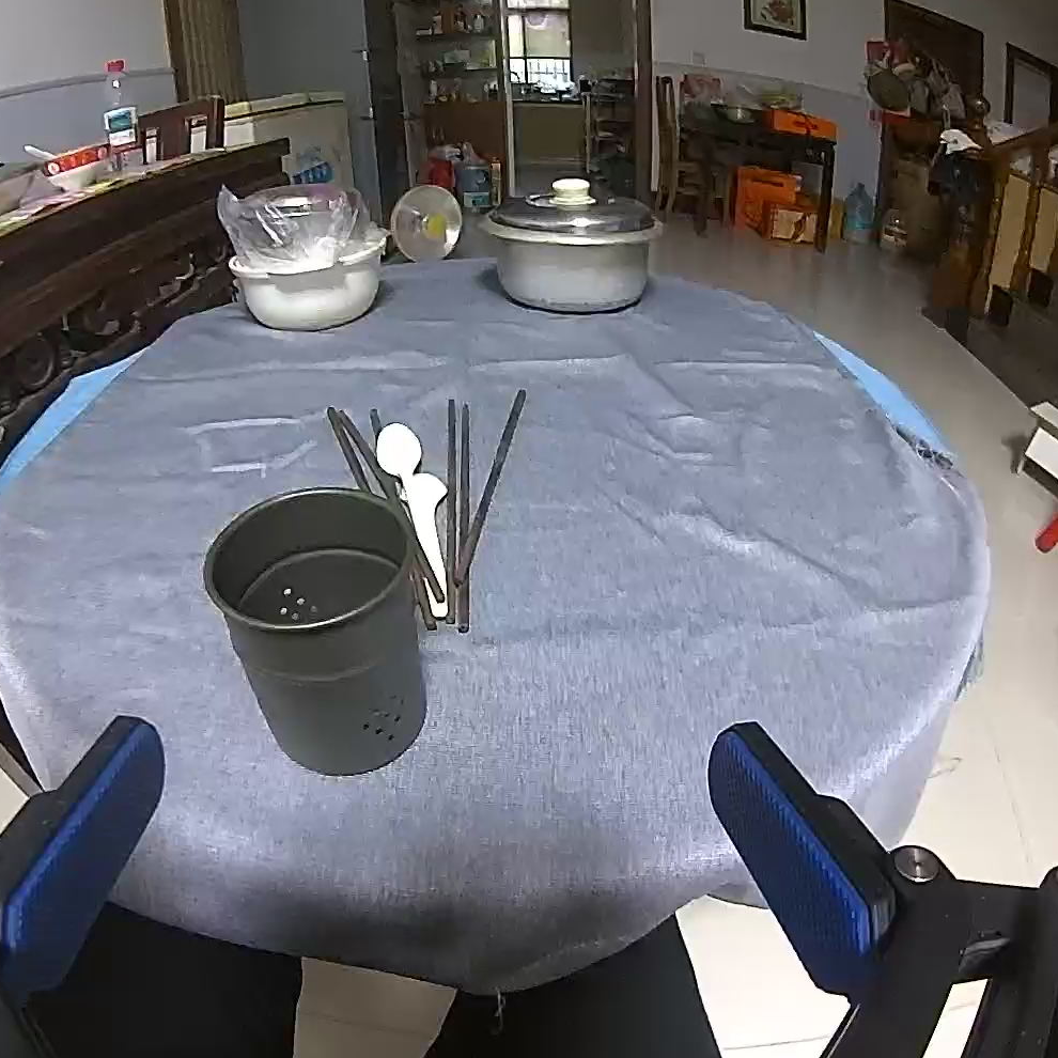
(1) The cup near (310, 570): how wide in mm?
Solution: Around 69 mm, I'd say.
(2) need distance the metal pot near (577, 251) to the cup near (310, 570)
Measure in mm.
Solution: The distance is about 532 mm.
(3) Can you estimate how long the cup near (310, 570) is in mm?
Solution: around 124 mm
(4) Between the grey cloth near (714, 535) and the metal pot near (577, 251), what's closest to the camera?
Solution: The grey cloth sits closer.
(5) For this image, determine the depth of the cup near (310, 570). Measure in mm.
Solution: I'd estimate 273 mm.
